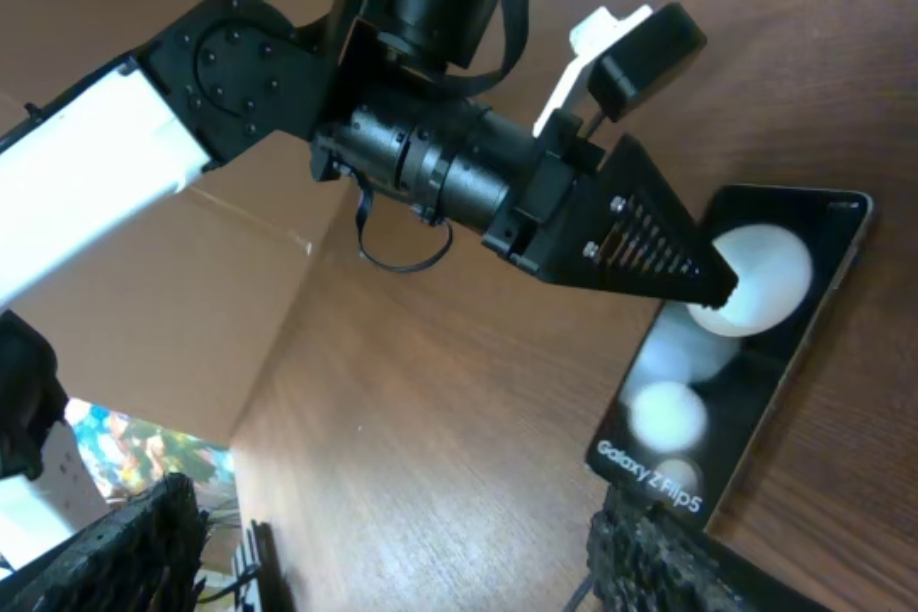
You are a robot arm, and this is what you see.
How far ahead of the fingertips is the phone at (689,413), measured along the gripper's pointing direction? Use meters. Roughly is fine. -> Along the gripper's pointing direction, the phone at (689,413) lies ahead of the fingertips by 0.14 meters.
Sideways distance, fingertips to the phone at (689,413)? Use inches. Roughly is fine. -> Measured sideways from the fingers, the position of the phone at (689,413) is 5 inches to the right.
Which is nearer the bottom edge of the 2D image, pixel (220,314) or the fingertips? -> The fingertips are nearer the bottom of the 2D image than pixel (220,314).
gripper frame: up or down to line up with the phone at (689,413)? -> In the tool frame, pointing straight at the phone at (689,413) requires the gripper to move down.
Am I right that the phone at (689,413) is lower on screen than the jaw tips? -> No.
